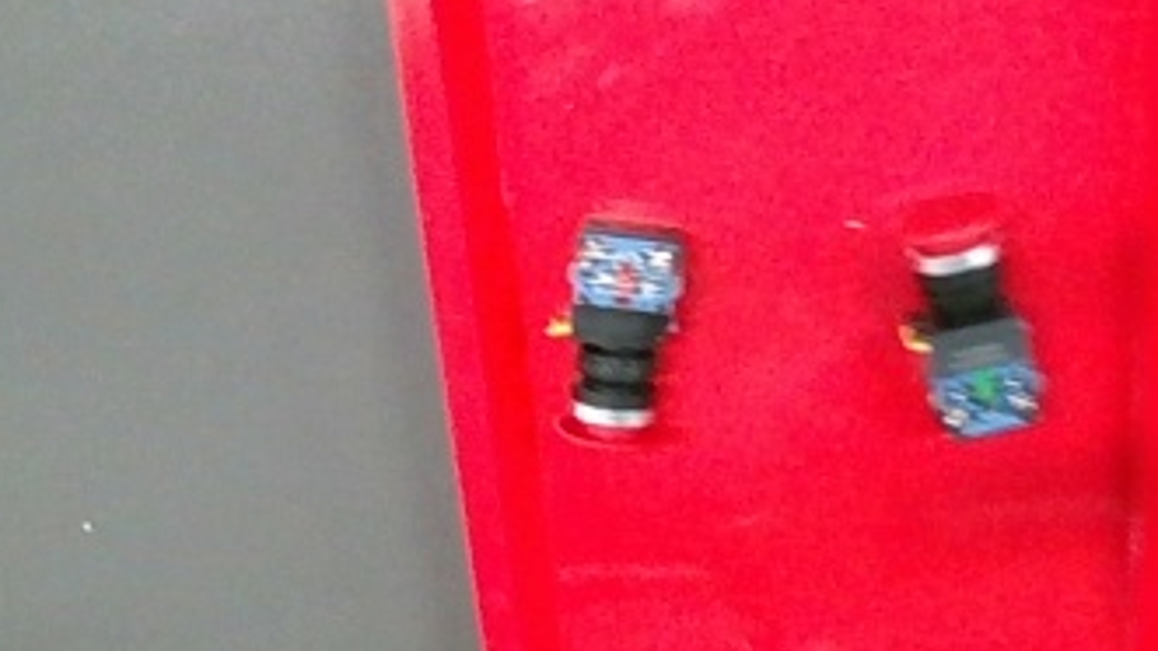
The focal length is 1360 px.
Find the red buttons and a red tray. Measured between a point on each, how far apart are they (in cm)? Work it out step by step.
Red buttons: pixel (620, 323), depth ≈ 45.2 cm
Red tray: pixel (802, 1), depth ≈ 43.9 cm
Gap in the image plane ≈ 12.0 cm
Depth gap = 45.2 − 43.9 = 1.3 cm
Straight-line distance = √(gap in the image plane² + depth gap²) = √(12.0² + 1.3²) = 12.1 cm
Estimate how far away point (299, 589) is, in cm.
51.0
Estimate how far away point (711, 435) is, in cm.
48.8
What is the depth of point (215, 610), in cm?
51.3
